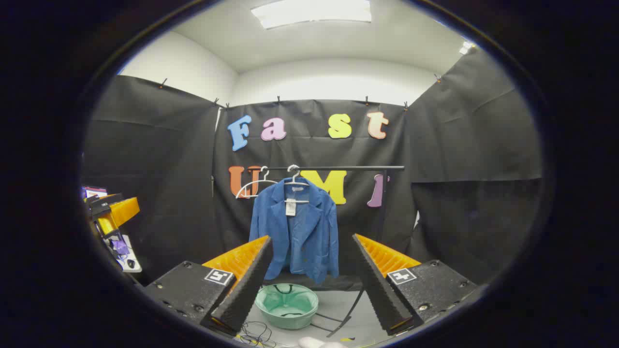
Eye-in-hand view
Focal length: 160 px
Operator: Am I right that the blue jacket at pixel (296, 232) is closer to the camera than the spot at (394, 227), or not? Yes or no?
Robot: yes
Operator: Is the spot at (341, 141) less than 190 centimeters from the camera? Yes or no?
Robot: yes
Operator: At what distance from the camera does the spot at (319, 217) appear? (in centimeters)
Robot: About 73.2 centimeters from the camera.
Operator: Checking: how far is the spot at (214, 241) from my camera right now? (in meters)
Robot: The camera is 1.059 meters from the spot at (214, 241).
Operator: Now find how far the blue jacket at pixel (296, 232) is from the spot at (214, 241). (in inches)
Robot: Straight line: 34.6 inches.
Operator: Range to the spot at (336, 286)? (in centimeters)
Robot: I'd estimate 114.2 centimeters.
